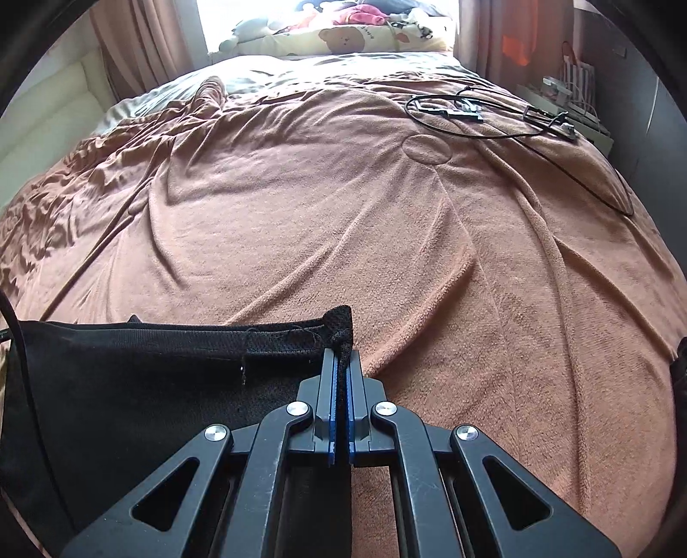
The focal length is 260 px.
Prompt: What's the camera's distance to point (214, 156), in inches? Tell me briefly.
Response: Point (214, 156) appears at a camera distance of 11.8 in.

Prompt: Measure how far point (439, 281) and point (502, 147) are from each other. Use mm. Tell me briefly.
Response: The Euclidean distance from point (439, 281) to point (502, 147) measures 211 mm.

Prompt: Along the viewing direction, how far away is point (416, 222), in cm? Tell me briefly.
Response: From the viewpoint of this photo, point (416, 222) is 20.2 cm away.

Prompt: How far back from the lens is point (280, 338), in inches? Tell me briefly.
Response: Point (280, 338) sits 5.3 in from the camera.

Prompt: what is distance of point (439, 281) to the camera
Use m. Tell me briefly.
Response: Point (439, 281) appears at a camera distance of 0.168 m.

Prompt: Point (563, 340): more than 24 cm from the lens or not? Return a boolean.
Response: false

